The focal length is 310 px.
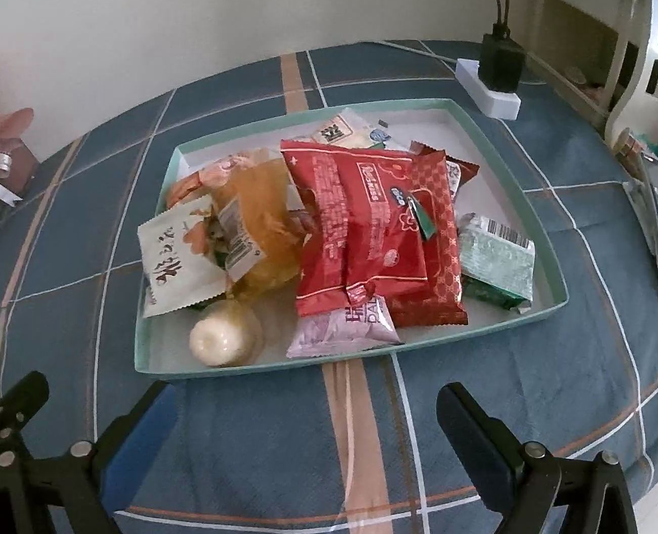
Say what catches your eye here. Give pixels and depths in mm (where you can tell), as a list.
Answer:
- black plug (494, 83): 276 mm
- teal-rimmed white tray (547, 234)
- big red packet (360, 224): 140 mm
- pale round bun (226, 338): 162 mm

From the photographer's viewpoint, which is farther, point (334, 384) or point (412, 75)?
point (412, 75)

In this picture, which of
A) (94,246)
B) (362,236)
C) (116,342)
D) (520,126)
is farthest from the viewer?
(520,126)

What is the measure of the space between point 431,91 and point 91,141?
0.56 m

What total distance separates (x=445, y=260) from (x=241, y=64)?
485 mm

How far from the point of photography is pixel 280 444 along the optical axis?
162 millimetres

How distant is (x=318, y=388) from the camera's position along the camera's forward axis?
17.9 cm

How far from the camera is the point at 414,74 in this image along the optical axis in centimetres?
36.1

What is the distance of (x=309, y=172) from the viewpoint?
0.15 meters

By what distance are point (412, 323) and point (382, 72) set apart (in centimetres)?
35.8

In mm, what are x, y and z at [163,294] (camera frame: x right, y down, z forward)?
(-103, 16, 174)

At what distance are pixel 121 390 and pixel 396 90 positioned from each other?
1.400 ft

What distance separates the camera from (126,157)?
34.2 cm

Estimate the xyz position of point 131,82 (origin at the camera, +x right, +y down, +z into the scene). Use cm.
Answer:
(-34.0, -34.3, 39.9)

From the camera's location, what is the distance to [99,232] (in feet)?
0.91

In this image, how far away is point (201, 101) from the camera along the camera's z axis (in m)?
0.38

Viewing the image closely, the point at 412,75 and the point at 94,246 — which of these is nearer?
the point at 94,246

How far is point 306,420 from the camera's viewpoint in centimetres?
16.9
